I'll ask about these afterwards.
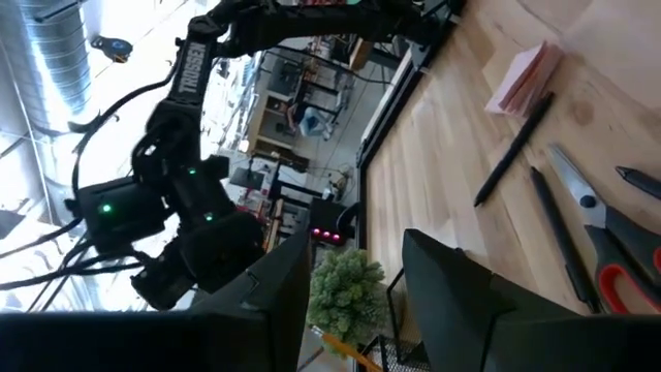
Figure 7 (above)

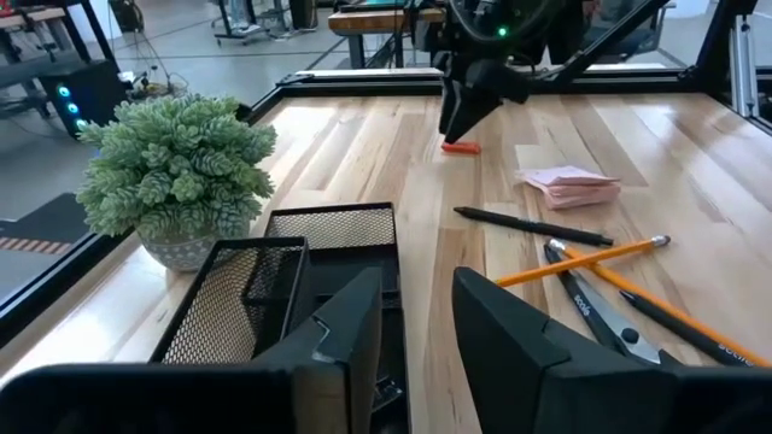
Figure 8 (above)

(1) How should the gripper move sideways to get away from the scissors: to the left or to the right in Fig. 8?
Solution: left
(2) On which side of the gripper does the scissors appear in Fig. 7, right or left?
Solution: right
